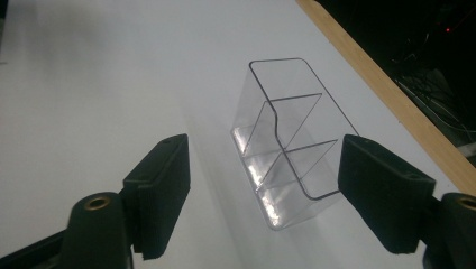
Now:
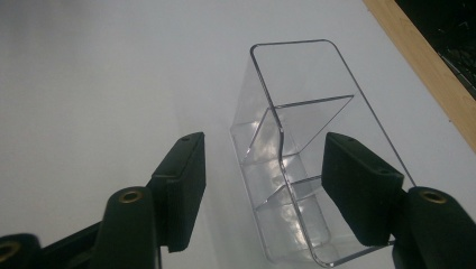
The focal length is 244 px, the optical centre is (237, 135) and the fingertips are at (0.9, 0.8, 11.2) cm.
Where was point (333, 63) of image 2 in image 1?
[306, 72]
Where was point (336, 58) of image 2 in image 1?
[308, 69]
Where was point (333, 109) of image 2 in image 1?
[311, 103]
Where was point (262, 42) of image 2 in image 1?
[256, 59]
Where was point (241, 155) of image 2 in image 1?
[242, 151]
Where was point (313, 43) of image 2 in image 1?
[291, 60]
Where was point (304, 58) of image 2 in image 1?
[286, 71]
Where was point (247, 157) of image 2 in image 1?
[247, 151]
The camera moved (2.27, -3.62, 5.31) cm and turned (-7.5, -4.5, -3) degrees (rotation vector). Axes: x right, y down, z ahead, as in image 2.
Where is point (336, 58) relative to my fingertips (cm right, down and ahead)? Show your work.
Same point in image 1: (308, 69)
Lens distortion: small
Without the rotation = (308, 69) rotated by (7.5, 4.5, 3) degrees = (338, 36)
Disparity in y = 36 - 58 = -22 px
Pixels from centre = 36 - 135 = -99 px
Depth = (focal length × move down - pixels from centre × move ahead) / disparity = (244 × (-3.62) - (-99) × 5.31) / (-22) = (-883.28 - (-525.69)) / (-22) = -357.59 / (-22) = 16.3 cm
Right of the camera = (x - centre x) × depth / focal length = (336 - 237) × 16.3 / 244 = 6.6 cm
Down from the camera = (y - centre y) × depth / focal length = (58 - 135) × 16.3 / 244 = -5.1 cm
From the fingertips = (right, down, depth) - fingertips = (6.6, -5.1, 16.3) - (0.9, 0.8, 11.2) = (5.7, -5.9, 5.1) cm
Between the fingers? no
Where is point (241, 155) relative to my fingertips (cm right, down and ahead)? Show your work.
Same point in image 1: (242, 151)
Lens distortion: small
Without the rotation = (242, 151) rotated by (7.5, 4.5, 3) degrees = (261, 120)
Disparity in y = 120 - 155 = -35 px
Pixels from centre = 120 - 135 = -15 px
Depth = (focal length × move down - pixels from centre × move ahead) / disparity = (244 × (-3.62) - (-15) × 5.31) / (-35) = (-883.28 - (-79.65)) / (-35) = -803.63 / (-35) = 23.0 cm
Right of the camera = (x - centre x) × depth / focal length = (241 - 237) × 23.0 / 244 = 0.4 cm
Down from the camera = (y - centre y) × depth / focal length = (155 - 135) × 23.0 / 244 = 1.9 cm
From the fingertips = (right, down, depth) - fingertips = (0.4, 1.9, 23.0) - (0.9, 0.8, 11.2) = (-0.5, 1.1, 11.8) cm
Between the fingers? no
